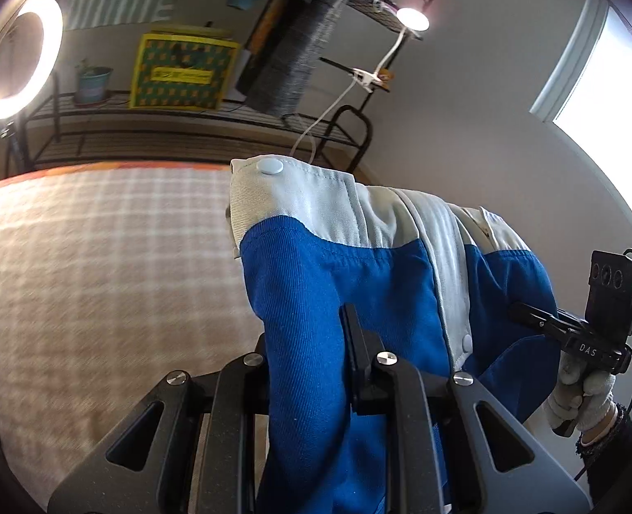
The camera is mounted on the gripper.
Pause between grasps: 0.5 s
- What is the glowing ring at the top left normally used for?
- It is normally used to give light.
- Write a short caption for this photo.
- Grippers holding up a garment
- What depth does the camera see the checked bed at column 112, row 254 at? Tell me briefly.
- 9.2 in from the camera.
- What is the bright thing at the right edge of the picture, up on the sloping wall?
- It is a window with daylight coming through.
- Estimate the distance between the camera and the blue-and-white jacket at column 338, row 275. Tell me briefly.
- Close to 5.1 in.
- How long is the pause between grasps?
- The pause between grasps is 0.5 s.
